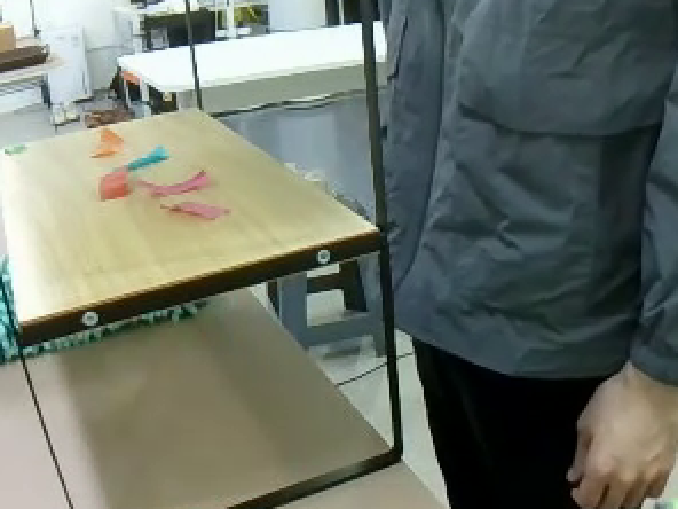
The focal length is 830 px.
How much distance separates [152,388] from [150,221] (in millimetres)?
183

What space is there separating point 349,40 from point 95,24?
474.6 cm

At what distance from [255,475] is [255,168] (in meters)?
0.214

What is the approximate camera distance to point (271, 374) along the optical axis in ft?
2.098

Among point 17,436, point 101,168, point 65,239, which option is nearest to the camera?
point 65,239

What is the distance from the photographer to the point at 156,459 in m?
0.546

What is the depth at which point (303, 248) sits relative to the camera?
443mm

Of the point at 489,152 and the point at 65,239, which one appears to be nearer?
the point at 65,239

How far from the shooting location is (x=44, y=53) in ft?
7.807

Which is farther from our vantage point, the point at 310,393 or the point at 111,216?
the point at 310,393

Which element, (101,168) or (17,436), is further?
(101,168)

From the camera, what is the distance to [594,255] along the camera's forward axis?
583 millimetres

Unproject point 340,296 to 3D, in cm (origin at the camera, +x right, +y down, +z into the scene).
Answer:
(0.3, 12.6, 246.9)

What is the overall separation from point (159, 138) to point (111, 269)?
269 mm

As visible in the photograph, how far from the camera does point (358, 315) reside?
2431 mm

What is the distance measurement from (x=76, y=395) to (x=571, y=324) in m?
0.393

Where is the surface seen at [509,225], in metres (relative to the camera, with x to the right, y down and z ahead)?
(0.128, -0.022, 0.614)

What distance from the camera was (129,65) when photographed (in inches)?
85.59

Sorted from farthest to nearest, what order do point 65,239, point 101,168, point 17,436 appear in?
point 101,168, point 17,436, point 65,239

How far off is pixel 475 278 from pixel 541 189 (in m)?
0.101

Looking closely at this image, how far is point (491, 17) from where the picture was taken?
0.561m

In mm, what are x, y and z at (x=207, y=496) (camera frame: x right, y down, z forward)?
(-86, 153, 508)

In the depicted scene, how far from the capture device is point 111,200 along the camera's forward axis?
0.548 m
